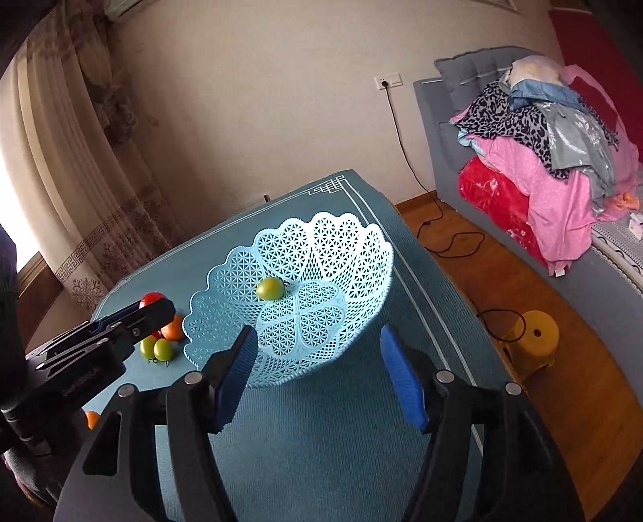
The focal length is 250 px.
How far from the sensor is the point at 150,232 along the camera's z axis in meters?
1.033

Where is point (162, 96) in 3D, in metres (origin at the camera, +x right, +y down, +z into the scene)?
(-0.920, -0.992, 0.972)

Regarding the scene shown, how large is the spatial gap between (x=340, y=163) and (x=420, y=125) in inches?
24.37

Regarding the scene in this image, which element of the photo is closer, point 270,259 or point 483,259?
point 270,259

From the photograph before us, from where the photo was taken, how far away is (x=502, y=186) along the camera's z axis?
3.069ft

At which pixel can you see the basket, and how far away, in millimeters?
[342, 249], 280 millimeters

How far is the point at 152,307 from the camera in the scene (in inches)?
5.38

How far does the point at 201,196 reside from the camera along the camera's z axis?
138.3cm

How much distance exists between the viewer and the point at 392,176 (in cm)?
153.1

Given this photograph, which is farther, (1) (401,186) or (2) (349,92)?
(1) (401,186)

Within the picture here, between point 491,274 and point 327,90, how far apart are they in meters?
1.340

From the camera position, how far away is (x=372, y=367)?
7.55 inches

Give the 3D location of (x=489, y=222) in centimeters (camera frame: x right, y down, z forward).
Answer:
(96.1, -24.6, 114.4)

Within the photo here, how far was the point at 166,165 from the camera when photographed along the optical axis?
121.5cm

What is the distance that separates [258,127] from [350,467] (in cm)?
149.5

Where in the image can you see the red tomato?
(152,297)

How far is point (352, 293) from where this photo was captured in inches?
9.81

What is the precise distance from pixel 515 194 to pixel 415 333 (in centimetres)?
113.6

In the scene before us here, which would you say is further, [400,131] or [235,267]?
[400,131]
